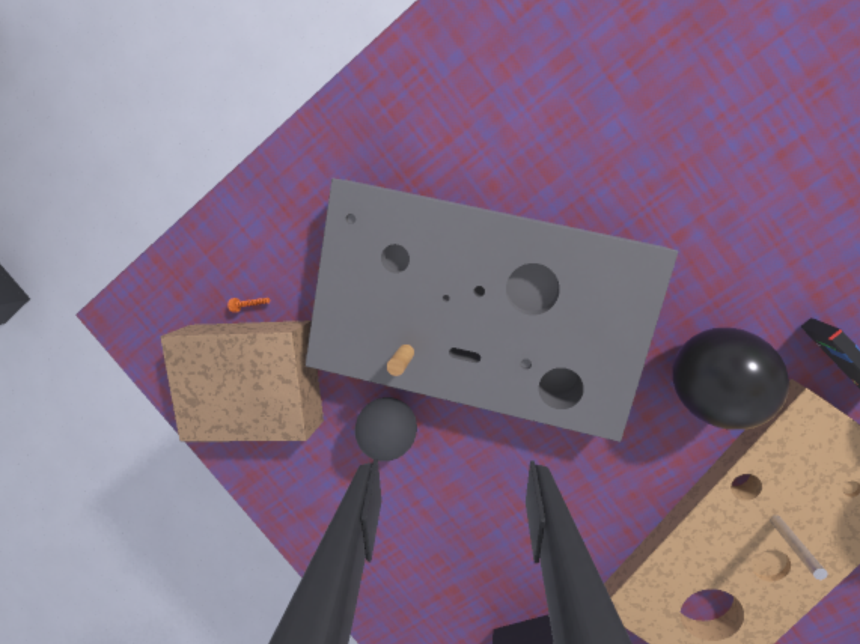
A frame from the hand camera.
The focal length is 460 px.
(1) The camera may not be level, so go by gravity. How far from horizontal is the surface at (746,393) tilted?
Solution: 8°.
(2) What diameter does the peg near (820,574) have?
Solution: 0.7 cm.
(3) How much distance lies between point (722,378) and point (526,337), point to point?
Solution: 10.3 cm.
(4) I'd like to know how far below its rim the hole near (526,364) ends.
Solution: 0.4 cm.
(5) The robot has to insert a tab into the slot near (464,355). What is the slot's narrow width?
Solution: 0.7 cm.
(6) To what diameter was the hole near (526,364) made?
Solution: 0.7 cm.
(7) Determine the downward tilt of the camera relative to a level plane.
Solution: 72°.
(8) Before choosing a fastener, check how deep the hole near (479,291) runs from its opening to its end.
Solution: 1.0 cm.
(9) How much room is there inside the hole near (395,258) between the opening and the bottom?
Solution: 1.0 cm.
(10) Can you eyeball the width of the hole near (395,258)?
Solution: 1.7 cm.
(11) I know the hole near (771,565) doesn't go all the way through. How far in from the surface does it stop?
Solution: 0.4 cm.
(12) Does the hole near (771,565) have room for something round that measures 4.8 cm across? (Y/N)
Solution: N.
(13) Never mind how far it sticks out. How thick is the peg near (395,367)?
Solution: 1.0 cm.
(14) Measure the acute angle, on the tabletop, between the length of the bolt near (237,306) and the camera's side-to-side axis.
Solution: 10°.
